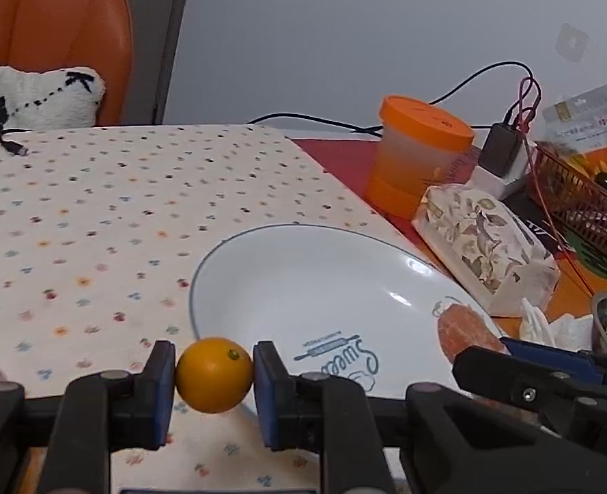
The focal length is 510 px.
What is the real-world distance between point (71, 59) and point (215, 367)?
81.0 cm

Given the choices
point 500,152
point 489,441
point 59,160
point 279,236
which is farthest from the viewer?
point 500,152

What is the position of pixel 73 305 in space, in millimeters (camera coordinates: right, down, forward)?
(-137, 36, 282)

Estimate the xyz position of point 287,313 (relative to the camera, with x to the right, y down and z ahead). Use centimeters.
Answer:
(-1.0, 4.3, 32.8)

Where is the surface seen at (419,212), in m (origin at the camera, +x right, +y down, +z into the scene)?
(0.117, -0.034, 0.500)

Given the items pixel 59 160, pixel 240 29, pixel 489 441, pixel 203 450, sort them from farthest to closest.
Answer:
pixel 240 29 > pixel 59 160 > pixel 203 450 > pixel 489 441

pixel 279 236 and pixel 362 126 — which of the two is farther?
pixel 362 126

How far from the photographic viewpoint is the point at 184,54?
1701mm

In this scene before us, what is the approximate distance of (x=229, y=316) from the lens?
0.954 feet

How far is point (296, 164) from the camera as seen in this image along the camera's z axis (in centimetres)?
55.6

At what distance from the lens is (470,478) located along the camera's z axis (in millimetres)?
65

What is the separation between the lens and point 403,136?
48.9 cm

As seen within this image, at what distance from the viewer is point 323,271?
36.0 cm

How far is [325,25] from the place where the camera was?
3.878 ft

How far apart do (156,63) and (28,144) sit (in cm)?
147.2

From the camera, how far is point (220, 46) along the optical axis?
1.52 meters

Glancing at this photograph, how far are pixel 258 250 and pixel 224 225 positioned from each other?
0.08 meters

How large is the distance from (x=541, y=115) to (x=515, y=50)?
0.14m

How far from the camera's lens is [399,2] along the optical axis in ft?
3.31

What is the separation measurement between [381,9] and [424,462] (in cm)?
113.0

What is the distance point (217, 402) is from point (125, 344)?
15.1cm

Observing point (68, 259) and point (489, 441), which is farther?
point (68, 259)

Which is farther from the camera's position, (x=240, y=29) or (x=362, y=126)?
(x=240, y=29)
